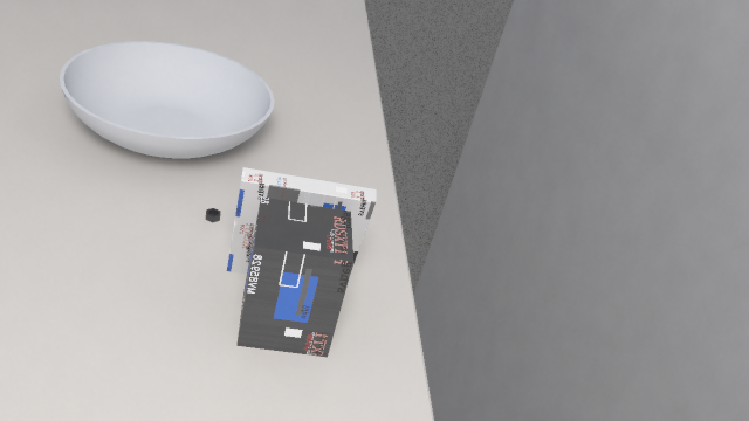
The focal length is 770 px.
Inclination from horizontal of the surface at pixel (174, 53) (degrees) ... 69
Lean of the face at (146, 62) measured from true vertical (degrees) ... 34
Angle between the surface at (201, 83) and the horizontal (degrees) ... 43
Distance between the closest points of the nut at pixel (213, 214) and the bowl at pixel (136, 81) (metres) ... 0.05
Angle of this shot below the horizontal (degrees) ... 33
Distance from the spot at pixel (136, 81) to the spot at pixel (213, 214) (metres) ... 0.18
